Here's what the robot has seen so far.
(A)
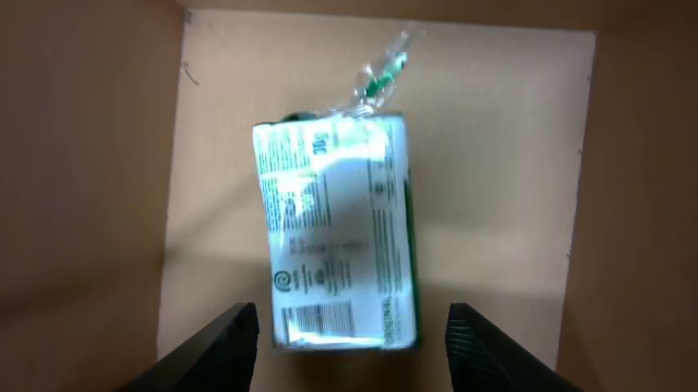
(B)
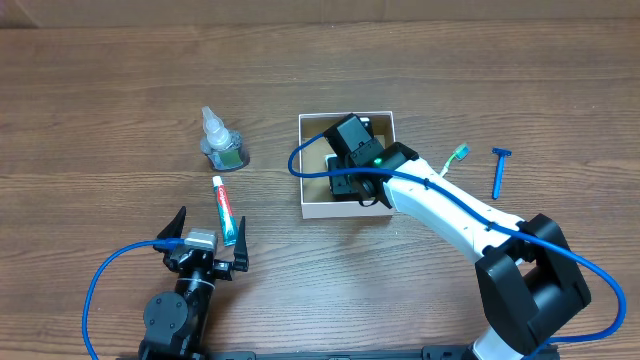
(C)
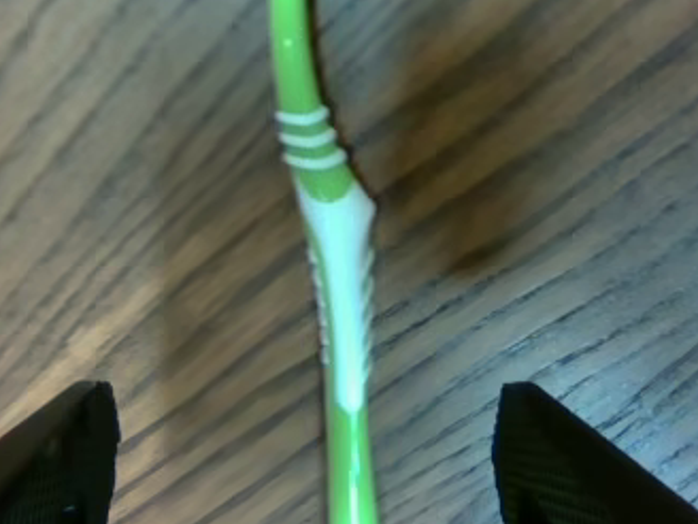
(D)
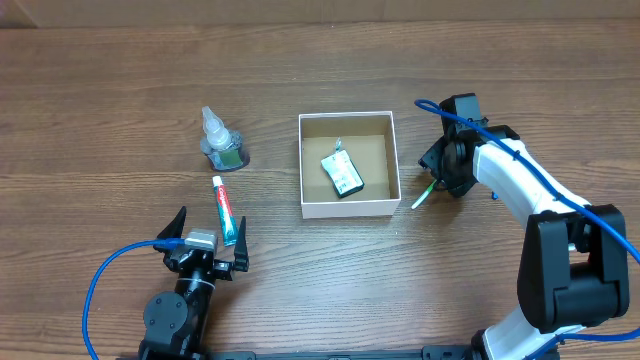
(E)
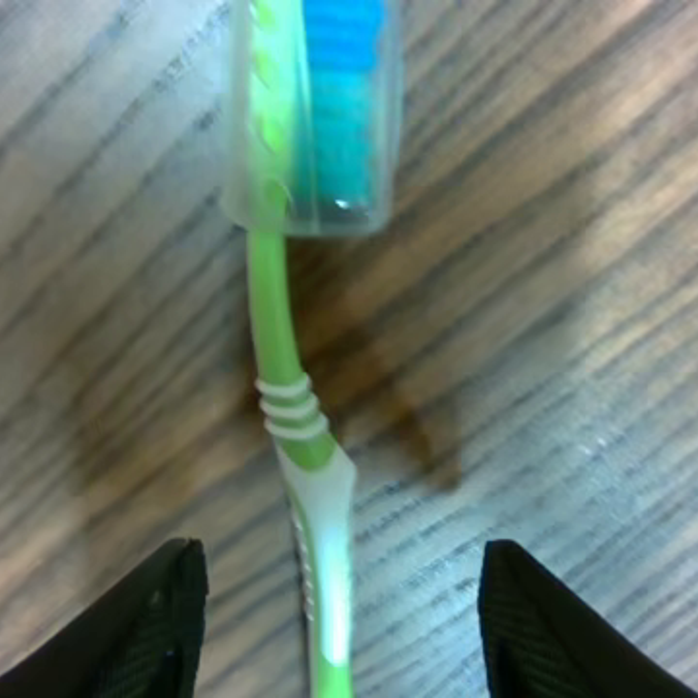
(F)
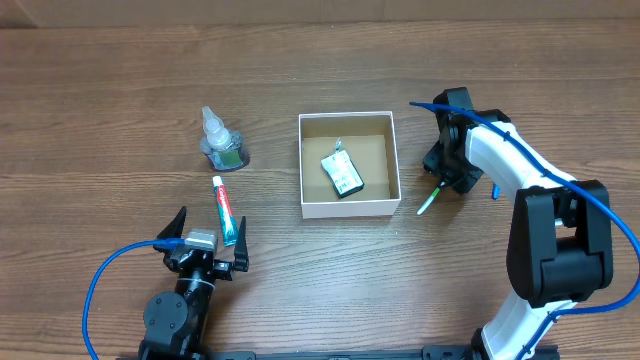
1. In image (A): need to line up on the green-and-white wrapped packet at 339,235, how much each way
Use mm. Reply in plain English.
That's 2 mm left and 6 mm up.
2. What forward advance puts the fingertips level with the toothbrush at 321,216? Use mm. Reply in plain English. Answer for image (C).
Approx. 31 mm.
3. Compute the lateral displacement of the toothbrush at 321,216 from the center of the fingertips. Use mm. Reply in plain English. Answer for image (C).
About 5 mm right.
